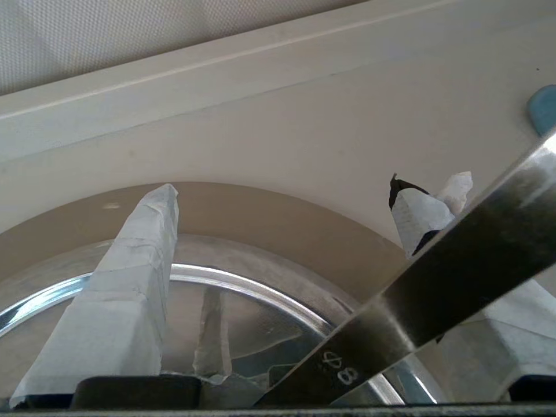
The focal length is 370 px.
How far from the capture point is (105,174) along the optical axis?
199 millimetres

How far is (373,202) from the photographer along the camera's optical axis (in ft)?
0.625

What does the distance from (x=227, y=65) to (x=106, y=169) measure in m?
0.087

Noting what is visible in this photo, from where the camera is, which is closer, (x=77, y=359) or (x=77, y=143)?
(x=77, y=359)

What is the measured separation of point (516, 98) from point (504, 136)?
27 millimetres

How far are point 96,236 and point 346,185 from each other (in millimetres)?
128

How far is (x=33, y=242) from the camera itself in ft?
0.583

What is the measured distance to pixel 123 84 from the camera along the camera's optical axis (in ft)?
0.607

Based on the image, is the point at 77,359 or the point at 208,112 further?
the point at 208,112

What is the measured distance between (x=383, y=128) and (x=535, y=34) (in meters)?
0.116

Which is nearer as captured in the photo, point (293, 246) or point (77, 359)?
point (77, 359)

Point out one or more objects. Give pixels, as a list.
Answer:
- straight utensil handle (493,254)

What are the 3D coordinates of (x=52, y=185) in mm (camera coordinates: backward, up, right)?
(-197, 13, -123)

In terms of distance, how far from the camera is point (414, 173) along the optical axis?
19.7 centimetres

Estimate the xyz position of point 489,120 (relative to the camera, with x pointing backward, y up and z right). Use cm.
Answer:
(-20.8, 4.8, 11.5)

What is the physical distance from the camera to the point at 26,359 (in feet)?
0.507

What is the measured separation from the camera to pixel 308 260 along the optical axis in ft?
0.574

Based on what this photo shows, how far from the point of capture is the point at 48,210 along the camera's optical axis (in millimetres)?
190
